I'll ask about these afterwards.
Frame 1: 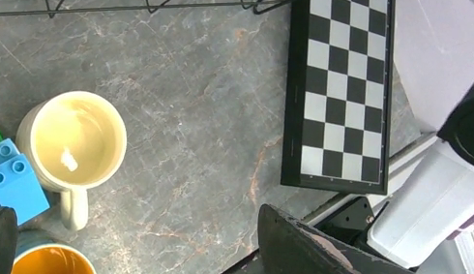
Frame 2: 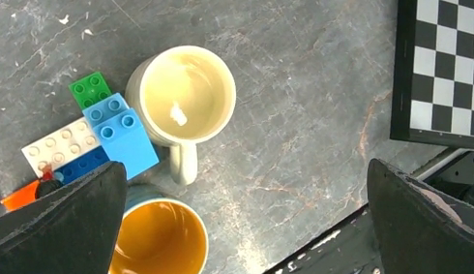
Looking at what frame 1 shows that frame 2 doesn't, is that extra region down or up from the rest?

Up

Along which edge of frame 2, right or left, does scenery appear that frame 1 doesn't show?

Left

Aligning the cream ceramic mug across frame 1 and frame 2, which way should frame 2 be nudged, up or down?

Down

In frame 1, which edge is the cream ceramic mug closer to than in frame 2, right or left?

Left

